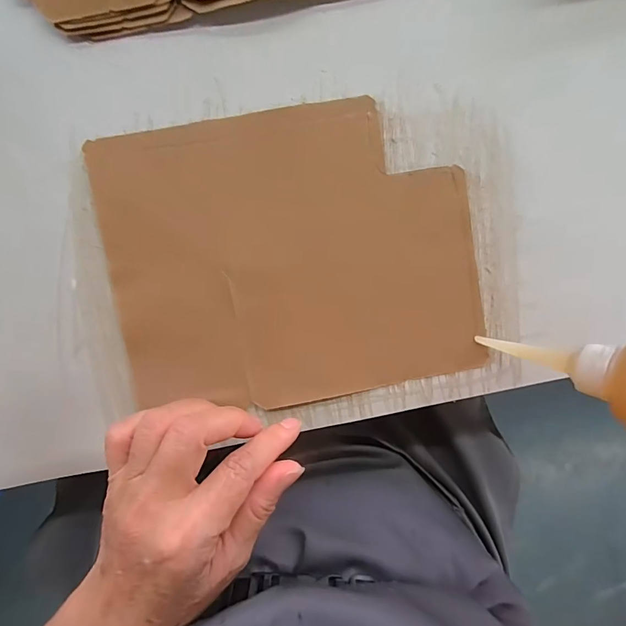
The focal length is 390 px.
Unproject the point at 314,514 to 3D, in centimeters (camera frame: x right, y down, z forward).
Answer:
(0.1, 14.0, 27.3)

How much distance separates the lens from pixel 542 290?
0.275 metres

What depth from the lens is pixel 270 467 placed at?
0.211m

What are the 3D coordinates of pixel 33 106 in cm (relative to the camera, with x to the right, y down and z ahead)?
(-17.2, -12.7, 24.2)

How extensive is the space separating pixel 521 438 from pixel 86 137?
130.6 cm

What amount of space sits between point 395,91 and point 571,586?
4.309 ft

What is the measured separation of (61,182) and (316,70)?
177mm

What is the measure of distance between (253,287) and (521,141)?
207 millimetres

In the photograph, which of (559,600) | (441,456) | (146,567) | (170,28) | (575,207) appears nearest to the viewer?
(146,567)

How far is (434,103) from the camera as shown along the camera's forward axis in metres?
0.261

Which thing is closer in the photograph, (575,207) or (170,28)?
(170,28)

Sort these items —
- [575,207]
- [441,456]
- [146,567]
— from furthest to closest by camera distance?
[441,456] > [575,207] > [146,567]

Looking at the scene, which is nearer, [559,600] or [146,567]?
[146,567]

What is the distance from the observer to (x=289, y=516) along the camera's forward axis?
0.880ft

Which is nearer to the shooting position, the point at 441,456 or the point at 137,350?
the point at 137,350

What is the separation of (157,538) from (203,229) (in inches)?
6.86

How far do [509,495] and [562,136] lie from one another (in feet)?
1.081

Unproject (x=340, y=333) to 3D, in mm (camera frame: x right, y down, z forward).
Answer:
(19, 14, 270)

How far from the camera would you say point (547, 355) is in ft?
0.808

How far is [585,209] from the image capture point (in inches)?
10.58

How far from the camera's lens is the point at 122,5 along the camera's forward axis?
0.232 m

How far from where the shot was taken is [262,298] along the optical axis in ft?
0.863

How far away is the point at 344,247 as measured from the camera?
0.263 metres
